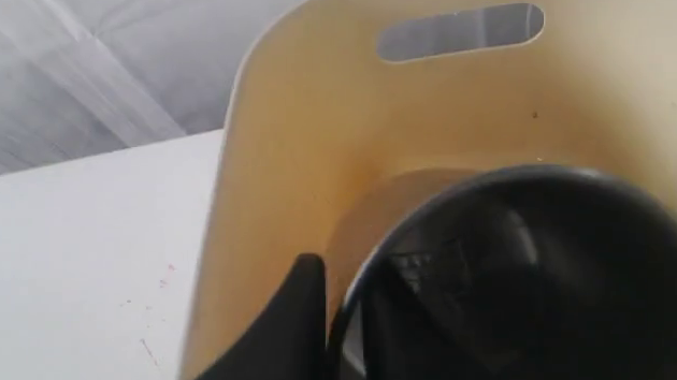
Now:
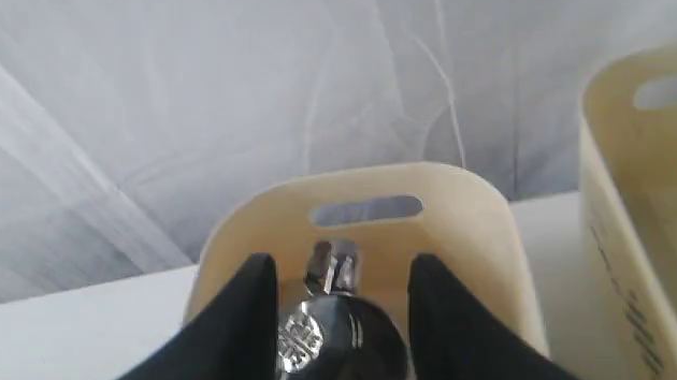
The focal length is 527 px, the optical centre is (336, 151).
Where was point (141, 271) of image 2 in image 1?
[127, 145]
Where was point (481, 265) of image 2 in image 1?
[609, 108]
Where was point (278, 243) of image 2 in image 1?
[327, 78]
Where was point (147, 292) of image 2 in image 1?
[140, 163]
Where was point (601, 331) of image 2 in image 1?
out of view
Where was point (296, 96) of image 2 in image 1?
out of view
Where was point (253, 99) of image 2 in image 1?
out of view
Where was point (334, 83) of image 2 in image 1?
out of view
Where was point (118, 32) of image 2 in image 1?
out of view
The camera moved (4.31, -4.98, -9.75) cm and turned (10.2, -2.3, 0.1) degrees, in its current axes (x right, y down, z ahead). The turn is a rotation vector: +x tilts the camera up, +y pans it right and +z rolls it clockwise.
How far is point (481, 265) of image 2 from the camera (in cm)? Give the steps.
Match in image 1: (609, 108)
Lens distortion: small
Corrected for the turn = (609, 108) rotated by (-10.2, 2.3, -0.1) degrees = (637, 202)
Disparity in x = 637 − 481 = 156 px
Pixels from centre = 637 − 336 = 301 px
Depth = (focal length × move right − pixels from centre × move ahead) / disparity = (527 × 4.31 − 301 × (-9.75)) / 156 = (2271.37 − (-2934.75)) / 156 = 5206.12 / 156 = 33.4 cm
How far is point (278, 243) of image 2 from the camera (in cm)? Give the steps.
Match in image 1: (327, 78)
Lens distortion: small
Corrected for the turn = (327, 78) rotated by (-10.2, 2.3, -0.1) degrees = (348, 172)
Disparity in y = 172 − 243 = -71 px
Pixels from centre = 172 − 151 = 21 px
Depth = (focal length × move down − pixels from centre × move ahead) / disparity = (527 × (-4.98) − 21 × (-9.75)) / (-71) = (-2624.46 − (-204.75)) / (-71) = -2419.71 / (-71) = 34.1 cm
